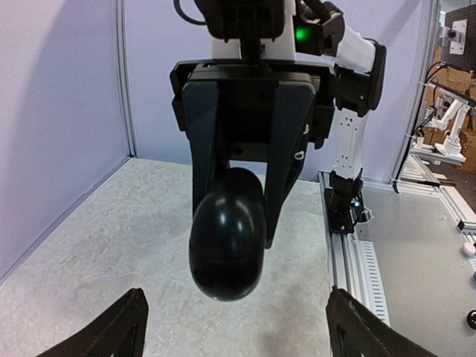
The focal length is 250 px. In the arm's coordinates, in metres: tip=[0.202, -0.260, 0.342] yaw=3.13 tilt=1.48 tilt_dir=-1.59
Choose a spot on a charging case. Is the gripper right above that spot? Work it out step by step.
Charging case: at (229, 234)
Spot straight below the gripper: (236, 305)
Error right in the picture ≈ -0.004 m
Error up in the picture ≈ 0.000 m
Picture right, in the arm's axes = (cos(yaw), sin(yaw)) = (cos(3.13), sin(3.13)) = (-1.000, 0.012)
Picture up, in the arm's axes = (-sin(yaw), cos(yaw)) = (-0.012, -1.000)
Move = error right × picture right + error up × picture up = -0.004 × (-1.000, 0.012) + 0.000 × (-0.012, -1.000) = (0.004, 0.000) m
Goal = tip + move = (0.202, -0.260) + (0.004, 0.000) = (0.206, -0.260) m
Distance to move = √(0.004² + 0.000²) = 0.004 m
Lined up (within 0.02 m)? 0.004 < 0.02, so yes
